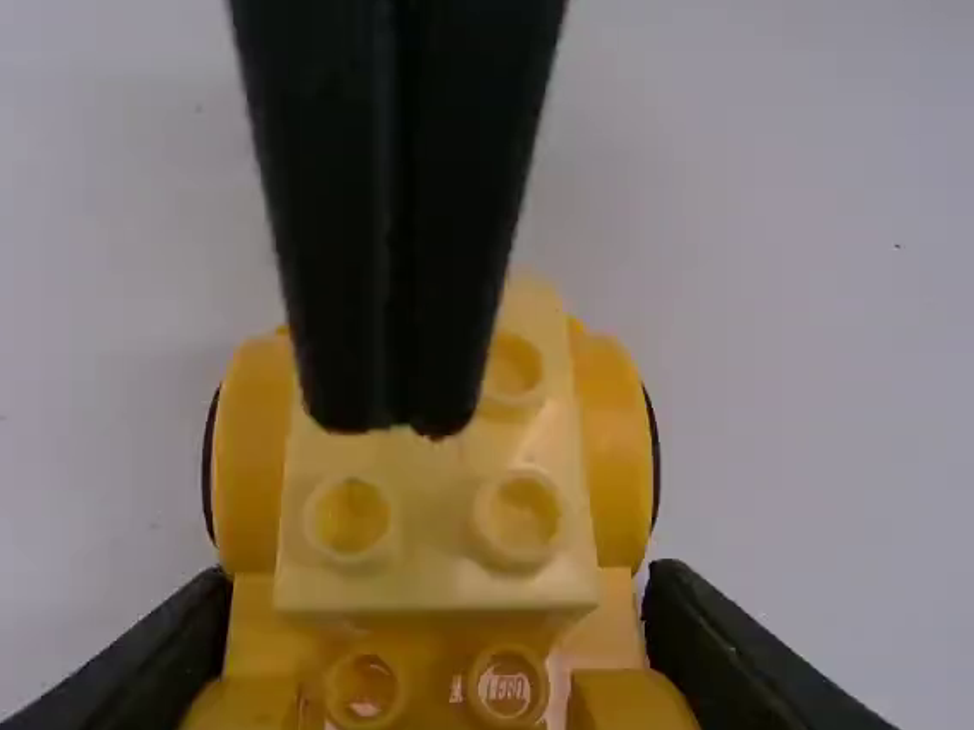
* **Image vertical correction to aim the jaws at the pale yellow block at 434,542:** up
